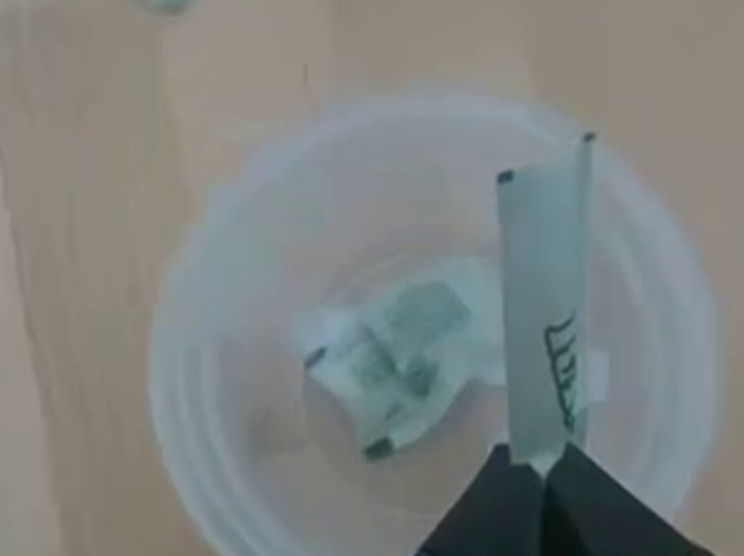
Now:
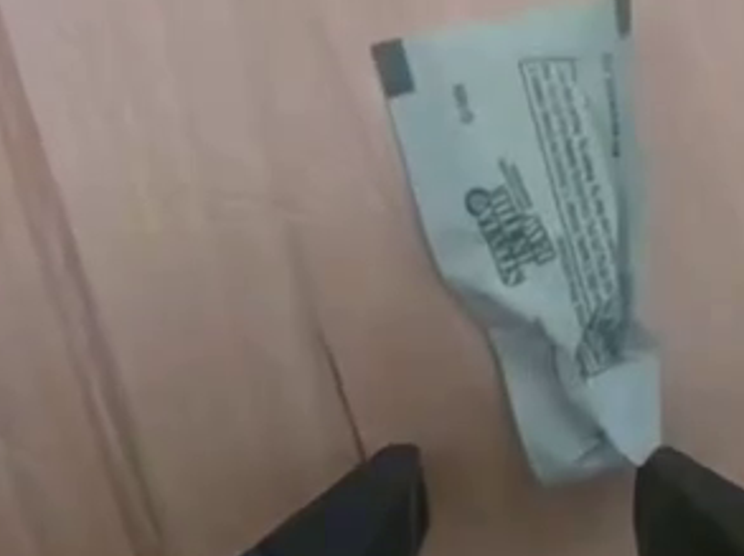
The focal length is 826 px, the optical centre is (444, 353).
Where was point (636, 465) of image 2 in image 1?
on the gripper
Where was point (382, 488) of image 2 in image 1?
on the gripper
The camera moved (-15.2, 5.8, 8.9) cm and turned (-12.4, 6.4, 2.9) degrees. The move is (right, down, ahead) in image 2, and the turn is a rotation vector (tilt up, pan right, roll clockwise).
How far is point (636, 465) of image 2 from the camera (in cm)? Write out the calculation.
In image 1: it moves with the camera, so can't triangulate
Depth ≈ 10.1 cm
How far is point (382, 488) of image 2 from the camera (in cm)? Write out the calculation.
In image 1: it moves with the camera, so can't triangulate
Depth ≈ 8.7 cm
